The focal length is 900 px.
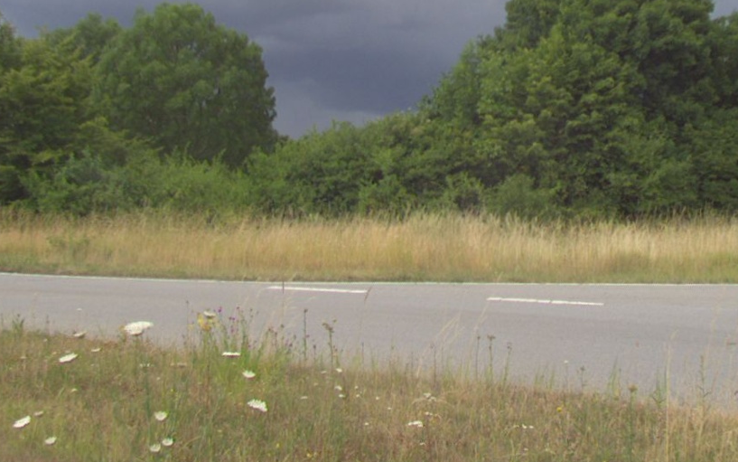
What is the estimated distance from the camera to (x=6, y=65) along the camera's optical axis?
27.0 meters

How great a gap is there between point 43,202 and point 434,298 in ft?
54.7

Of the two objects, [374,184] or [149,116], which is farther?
[149,116]

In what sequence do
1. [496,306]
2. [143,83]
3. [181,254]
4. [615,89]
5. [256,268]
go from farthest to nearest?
1. [143,83]
2. [615,89]
3. [181,254]
4. [256,268]
5. [496,306]

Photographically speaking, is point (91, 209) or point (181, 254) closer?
point (181, 254)

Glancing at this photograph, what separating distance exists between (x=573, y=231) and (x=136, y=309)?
12.8m

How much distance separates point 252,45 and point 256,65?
889 mm

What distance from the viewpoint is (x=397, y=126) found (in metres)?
29.0

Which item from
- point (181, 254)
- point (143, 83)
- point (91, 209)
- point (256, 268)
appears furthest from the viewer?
point (143, 83)

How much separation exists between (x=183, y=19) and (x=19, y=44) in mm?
7449

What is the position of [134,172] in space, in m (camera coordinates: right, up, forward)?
(-7.10, 1.75, 27.30)

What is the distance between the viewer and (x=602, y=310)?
34.0 feet

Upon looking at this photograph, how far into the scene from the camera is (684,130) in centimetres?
2873

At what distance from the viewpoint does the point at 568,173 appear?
88.0 ft

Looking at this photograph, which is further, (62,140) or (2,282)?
(62,140)

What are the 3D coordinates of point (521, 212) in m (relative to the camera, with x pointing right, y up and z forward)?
(4.13, 0.50, 24.40)

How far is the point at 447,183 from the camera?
24.2 m

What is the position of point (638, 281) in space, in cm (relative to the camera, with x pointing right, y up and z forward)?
(417, -76, 1398)

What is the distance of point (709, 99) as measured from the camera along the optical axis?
29.4 m

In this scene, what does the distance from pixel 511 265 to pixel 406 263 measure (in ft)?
6.08

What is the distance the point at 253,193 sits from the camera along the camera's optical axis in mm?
27147

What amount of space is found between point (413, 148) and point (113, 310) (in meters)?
19.1

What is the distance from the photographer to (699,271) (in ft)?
51.3
